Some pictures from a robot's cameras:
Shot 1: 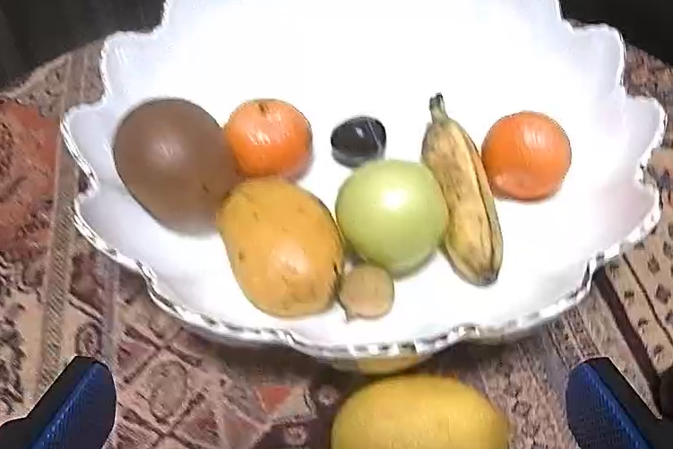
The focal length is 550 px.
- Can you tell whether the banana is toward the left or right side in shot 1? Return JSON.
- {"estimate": "right"}
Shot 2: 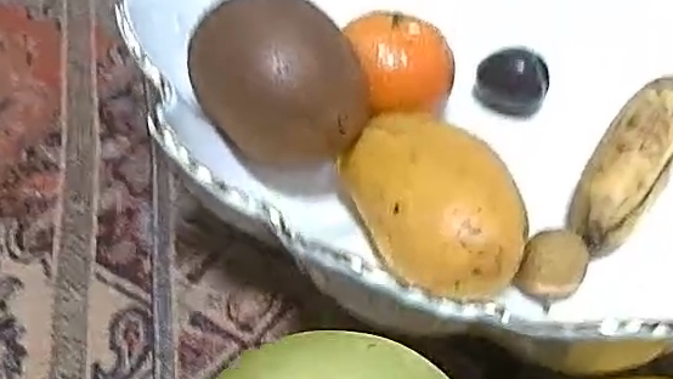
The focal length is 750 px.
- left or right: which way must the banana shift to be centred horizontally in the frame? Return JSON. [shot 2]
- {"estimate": "left"}
